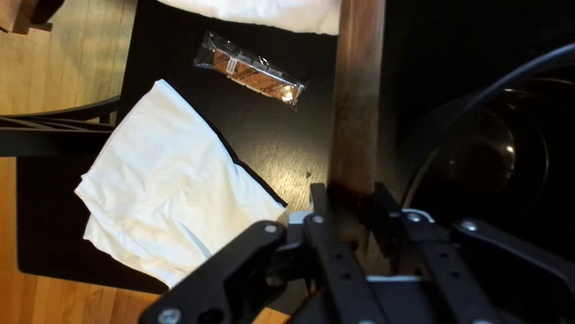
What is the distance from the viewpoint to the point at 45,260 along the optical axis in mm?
910

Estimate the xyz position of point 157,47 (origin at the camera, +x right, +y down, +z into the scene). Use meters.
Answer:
(-0.190, -0.168, 0.476)

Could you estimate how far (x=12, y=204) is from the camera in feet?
4.85

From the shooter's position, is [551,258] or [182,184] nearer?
[551,258]

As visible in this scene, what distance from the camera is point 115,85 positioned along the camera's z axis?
1249mm

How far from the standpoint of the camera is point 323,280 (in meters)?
0.09

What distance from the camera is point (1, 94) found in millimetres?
1321

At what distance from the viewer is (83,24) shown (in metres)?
1.21

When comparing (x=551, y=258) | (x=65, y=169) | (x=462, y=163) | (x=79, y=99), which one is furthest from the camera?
(x=79, y=99)

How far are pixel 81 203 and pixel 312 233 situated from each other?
0.91 meters

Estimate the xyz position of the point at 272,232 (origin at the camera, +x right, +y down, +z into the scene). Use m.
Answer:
(-0.006, 0.024, 0.118)

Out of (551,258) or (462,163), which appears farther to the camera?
(462,163)

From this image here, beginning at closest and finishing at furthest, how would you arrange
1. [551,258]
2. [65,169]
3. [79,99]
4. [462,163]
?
[551,258], [462,163], [65,169], [79,99]

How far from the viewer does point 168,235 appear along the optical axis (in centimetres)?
51.2

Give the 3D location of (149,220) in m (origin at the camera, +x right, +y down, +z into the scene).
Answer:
(-0.213, 0.085, 0.504)

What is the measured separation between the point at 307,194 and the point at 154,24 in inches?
13.06

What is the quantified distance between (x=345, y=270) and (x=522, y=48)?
18.73 inches

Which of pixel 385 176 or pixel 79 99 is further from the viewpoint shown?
pixel 79 99

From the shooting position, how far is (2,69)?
129.3 cm

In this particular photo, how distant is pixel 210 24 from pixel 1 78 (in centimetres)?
133.7

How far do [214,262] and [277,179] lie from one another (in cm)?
40.8

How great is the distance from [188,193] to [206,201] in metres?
0.03

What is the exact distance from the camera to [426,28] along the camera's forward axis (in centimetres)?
43.1
